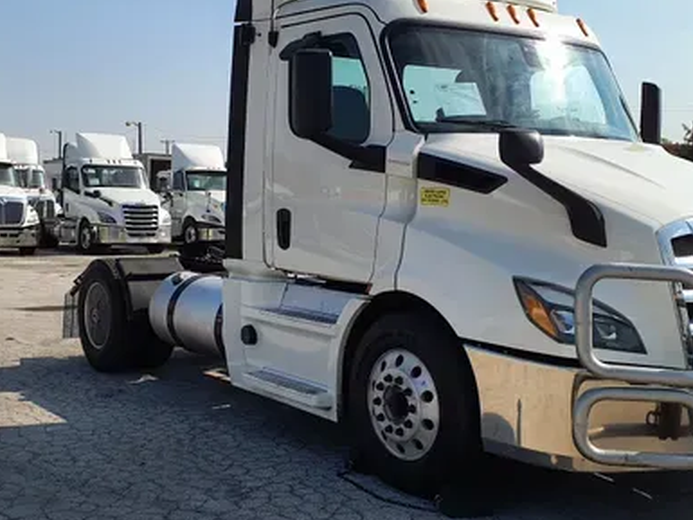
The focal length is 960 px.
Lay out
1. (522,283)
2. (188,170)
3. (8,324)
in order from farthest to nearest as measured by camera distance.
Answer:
1. (188,170)
2. (8,324)
3. (522,283)

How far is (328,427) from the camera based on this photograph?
22.4ft

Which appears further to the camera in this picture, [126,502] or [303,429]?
[303,429]

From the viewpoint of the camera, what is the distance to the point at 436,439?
4.92 m

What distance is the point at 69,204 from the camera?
26.3 metres

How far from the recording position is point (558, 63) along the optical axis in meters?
5.87

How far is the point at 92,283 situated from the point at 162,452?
322 centimetres

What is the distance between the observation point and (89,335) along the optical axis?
8786 mm

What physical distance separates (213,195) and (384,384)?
2205 centimetres

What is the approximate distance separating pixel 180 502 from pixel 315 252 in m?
1.68

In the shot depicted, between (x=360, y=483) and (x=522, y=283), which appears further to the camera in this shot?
(x=360, y=483)

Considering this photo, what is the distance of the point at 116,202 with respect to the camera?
971 inches

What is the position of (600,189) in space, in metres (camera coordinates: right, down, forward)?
(1.21, -0.34, 4.64)

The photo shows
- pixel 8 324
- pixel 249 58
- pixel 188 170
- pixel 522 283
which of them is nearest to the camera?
pixel 522 283

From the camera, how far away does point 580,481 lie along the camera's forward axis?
5636 millimetres

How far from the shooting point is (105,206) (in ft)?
81.5

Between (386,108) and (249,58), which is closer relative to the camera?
(386,108)

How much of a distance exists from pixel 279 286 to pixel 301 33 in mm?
1601

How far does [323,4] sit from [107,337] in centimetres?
403

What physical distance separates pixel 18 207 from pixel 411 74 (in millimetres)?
20488

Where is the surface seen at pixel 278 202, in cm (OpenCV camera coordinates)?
(-44, -37, 607)

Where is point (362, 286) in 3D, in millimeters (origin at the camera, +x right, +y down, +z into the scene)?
(90, 153, 5469)

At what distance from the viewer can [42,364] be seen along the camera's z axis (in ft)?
29.3
